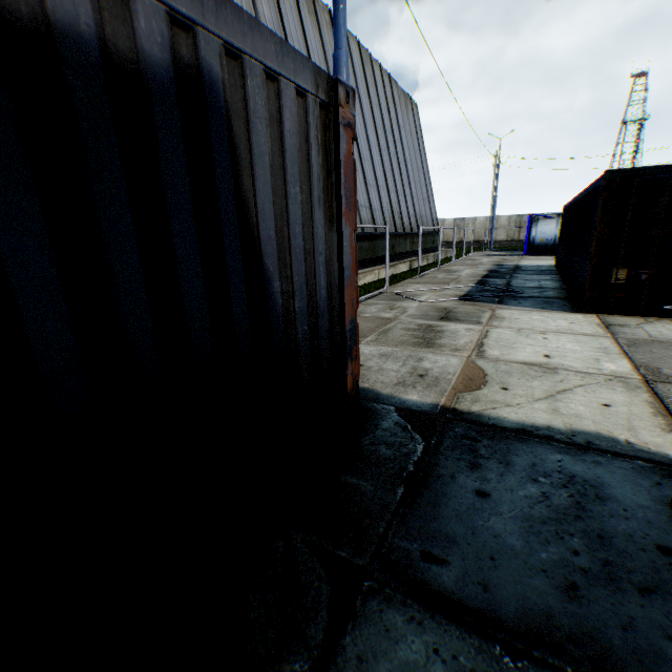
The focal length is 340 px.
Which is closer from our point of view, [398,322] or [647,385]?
[647,385]

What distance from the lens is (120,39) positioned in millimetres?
1265

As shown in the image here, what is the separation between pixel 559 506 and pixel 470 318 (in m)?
5.70

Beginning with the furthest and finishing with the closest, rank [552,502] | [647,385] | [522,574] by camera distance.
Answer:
[647,385] → [552,502] → [522,574]

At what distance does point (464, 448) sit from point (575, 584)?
49.6 inches

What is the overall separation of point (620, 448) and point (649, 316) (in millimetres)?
6125

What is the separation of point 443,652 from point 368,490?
1092 mm

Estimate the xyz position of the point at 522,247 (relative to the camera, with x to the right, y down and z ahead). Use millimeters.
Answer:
(20281, -9655, 36562)

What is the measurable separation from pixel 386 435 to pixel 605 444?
1.96 m

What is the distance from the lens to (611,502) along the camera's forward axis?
2.41m

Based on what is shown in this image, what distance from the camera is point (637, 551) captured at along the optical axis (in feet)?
6.68

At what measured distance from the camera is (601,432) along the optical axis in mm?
3238

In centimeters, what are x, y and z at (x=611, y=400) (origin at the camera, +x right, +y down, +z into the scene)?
(313, 73, 382)

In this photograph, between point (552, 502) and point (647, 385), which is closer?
point (552, 502)

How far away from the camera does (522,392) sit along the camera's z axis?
4094 mm

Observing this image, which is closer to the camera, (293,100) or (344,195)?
(293,100)

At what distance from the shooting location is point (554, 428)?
3316 mm

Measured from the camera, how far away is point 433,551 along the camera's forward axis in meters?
2.09

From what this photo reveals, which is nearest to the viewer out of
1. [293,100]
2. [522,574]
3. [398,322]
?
[522,574]

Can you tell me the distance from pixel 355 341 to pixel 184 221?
1.94 m

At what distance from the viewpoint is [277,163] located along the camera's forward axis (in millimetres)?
2092

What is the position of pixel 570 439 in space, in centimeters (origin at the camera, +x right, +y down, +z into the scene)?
(219, 97, 314)

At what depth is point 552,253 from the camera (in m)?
24.6
